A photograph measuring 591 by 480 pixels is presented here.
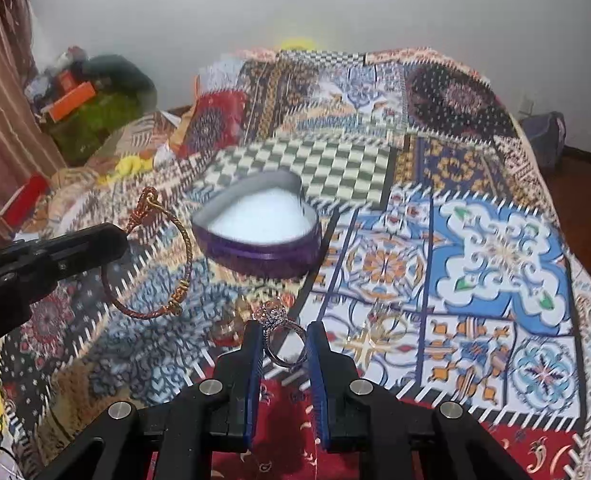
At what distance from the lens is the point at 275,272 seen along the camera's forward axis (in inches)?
8.32

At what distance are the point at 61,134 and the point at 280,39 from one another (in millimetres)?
1355

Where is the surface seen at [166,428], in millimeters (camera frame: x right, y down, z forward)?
(-31, 46, 56)

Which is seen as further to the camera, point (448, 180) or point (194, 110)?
point (194, 110)

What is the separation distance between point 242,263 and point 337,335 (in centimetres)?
8.5

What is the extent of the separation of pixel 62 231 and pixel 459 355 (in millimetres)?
525

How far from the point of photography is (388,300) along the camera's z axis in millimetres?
190

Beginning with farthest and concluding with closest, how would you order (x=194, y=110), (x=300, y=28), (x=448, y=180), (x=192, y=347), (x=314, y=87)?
(x=300, y=28) > (x=194, y=110) > (x=314, y=87) > (x=448, y=180) > (x=192, y=347)

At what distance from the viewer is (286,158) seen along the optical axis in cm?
32.8

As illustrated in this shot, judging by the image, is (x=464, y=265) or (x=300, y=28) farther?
(x=300, y=28)

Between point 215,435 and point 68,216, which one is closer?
point 215,435

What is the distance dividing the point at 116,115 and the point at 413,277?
1794mm

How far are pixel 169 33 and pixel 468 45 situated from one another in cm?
154.0

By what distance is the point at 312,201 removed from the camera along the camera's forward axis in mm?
280

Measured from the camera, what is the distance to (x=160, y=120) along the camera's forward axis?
38.27 inches

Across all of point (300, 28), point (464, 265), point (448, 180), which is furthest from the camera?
point (300, 28)

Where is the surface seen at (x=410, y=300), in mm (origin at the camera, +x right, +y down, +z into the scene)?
(78, 40, 187)

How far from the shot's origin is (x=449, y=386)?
123mm

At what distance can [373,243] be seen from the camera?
22.6 centimetres

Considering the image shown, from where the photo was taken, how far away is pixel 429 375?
13.0cm

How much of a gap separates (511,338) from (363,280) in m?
0.115

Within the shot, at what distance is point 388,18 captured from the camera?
3.405ft

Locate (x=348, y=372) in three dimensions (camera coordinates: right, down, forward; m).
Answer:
(0.017, 0.041, 0.085)
